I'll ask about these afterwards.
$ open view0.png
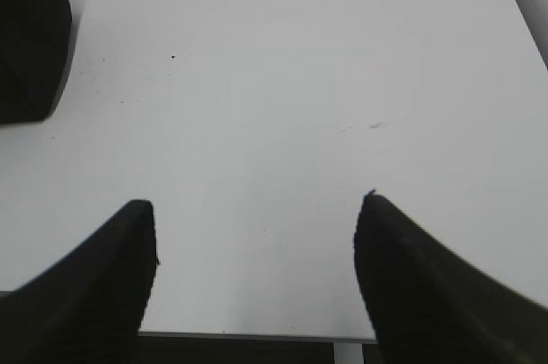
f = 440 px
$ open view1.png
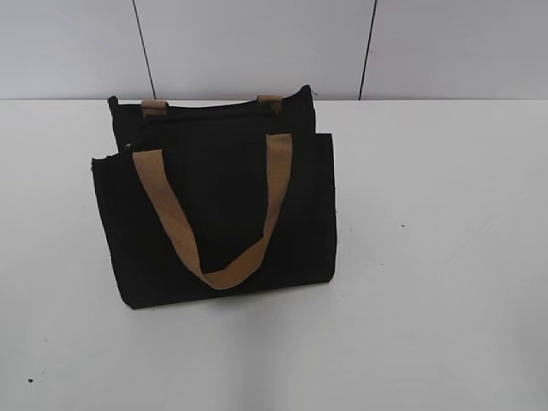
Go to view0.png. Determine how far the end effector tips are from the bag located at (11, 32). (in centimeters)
34.3 cm
